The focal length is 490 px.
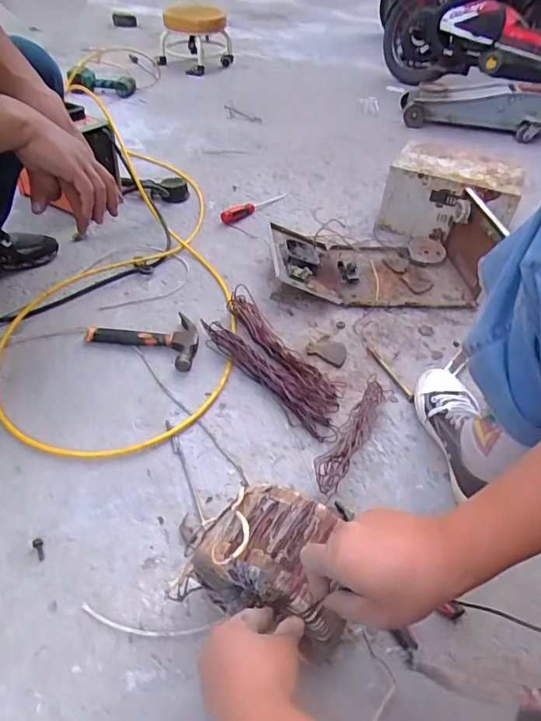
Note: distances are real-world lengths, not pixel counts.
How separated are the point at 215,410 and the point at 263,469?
130mm

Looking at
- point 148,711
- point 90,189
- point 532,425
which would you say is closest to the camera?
point 148,711

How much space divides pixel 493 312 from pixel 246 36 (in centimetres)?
245.6

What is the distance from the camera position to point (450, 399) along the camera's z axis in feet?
2.472

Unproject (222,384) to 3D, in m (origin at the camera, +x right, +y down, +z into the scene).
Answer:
(-0.079, 0.040, 0.810)

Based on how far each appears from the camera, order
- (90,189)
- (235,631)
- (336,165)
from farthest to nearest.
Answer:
(336,165), (90,189), (235,631)

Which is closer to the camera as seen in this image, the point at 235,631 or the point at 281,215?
the point at 235,631

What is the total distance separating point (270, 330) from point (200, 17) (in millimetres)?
1653

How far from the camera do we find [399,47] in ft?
7.350

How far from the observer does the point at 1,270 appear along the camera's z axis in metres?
0.971

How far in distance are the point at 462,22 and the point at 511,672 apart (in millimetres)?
2244

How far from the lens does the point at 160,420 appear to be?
2.453ft

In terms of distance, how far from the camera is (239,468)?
0.704 metres

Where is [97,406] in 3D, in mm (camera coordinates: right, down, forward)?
(-265, 71, 753)

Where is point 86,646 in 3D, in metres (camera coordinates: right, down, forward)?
(-0.198, 0.309, 0.528)

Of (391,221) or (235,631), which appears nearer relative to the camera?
(235,631)

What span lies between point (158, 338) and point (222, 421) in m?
0.200

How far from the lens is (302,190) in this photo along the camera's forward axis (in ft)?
4.579

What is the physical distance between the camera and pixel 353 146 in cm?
158.8

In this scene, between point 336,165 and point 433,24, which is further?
point 433,24

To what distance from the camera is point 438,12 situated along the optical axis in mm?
1992

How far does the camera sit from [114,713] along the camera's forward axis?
1.612ft

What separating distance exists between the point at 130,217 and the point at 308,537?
0.956m
